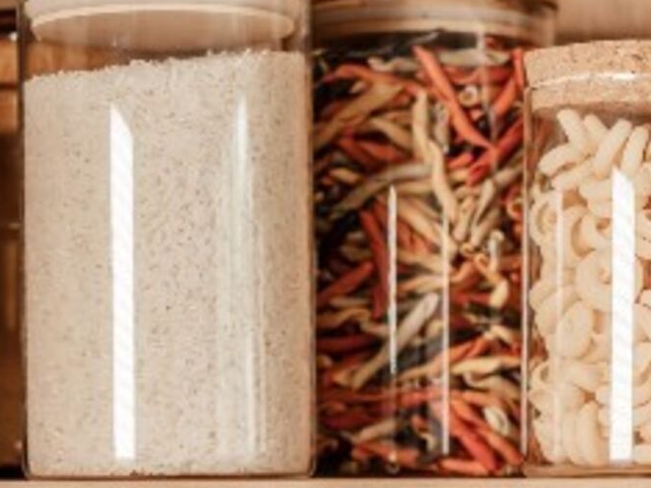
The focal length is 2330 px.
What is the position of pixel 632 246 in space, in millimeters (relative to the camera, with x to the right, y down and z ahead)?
(145, 1, 1096)

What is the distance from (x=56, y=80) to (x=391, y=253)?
0.61 ft

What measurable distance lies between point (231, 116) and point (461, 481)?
0.66ft

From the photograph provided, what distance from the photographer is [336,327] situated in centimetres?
118

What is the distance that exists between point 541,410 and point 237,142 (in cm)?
19

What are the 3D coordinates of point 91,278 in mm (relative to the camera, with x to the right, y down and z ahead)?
(-108, 16, 1088)

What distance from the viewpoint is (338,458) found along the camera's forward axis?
117cm

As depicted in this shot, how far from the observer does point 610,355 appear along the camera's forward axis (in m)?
1.10

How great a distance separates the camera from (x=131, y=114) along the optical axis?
109 cm

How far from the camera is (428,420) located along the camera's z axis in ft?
3.80

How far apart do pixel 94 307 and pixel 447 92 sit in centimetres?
22

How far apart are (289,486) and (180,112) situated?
7.1 inches

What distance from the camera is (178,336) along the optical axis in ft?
3.52

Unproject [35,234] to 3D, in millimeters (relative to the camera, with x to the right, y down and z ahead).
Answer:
(-137, -4, 1115)

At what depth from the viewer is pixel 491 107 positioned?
118 cm

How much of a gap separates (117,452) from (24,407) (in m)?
0.07

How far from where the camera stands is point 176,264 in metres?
1.08

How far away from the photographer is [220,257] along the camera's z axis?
108 centimetres
